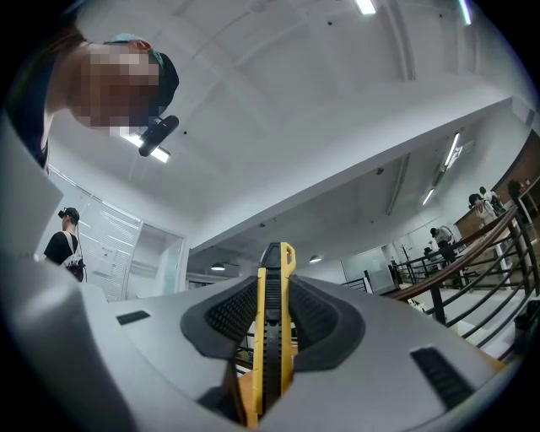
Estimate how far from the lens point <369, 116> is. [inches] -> I'd estimate 46.3 in.
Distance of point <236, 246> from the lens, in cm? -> Estimated at 589.4 cm.
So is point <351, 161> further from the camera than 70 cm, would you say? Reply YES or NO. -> YES.
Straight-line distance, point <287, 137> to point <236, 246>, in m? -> roughly 5.229 m
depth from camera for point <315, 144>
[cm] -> The depth is 153.2 cm.
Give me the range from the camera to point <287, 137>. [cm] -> Its depth is about 198.3 cm.
